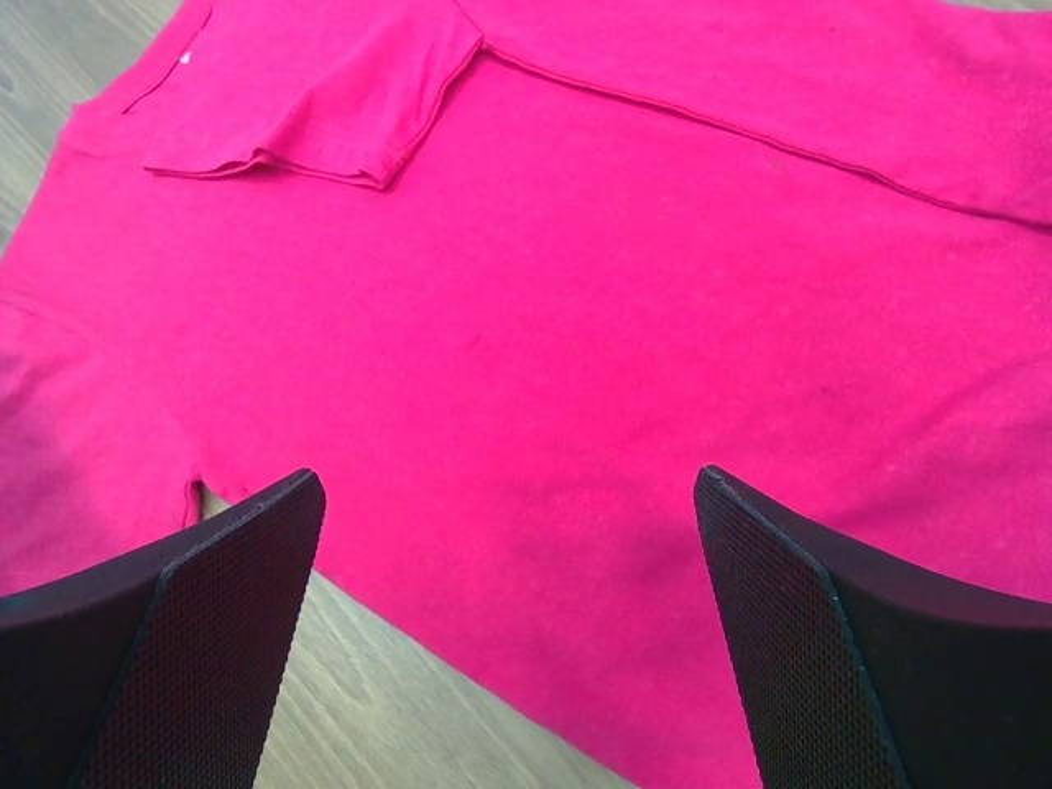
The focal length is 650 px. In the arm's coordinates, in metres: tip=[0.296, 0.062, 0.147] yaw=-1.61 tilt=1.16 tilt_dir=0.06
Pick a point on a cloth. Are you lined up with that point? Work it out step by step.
Cloth: pixel (576, 296)
Spot straight below the gripper: (590, 527)
Error right in the picture ≈ -0.002 m
Error up in the picture ≈ 0.105 m
Picture right, in the arm's axes = (cos(yaw), sin(yaw)) = (cos(-1.61), sin(-1.61)) = (-0.039, -0.999)
Picture up, in the arm's axes = (-sin(yaw), cos(yaw)) = (0.999, -0.039)
Move = error right × picture right + error up × picture up = -0.002 × (-0.039, -0.999) + 0.105 × (0.999, -0.039) = (0.105, -0.002) m
Goal = tip + move = (0.296, 0.062) + (0.105, -0.002) = (0.401, 0.060) m
Distance to move = √(0.105² + (-0.002)²) = 0.105 m
Lined up (within 0.02 m)? 0.105 ≥ 0.02, so no
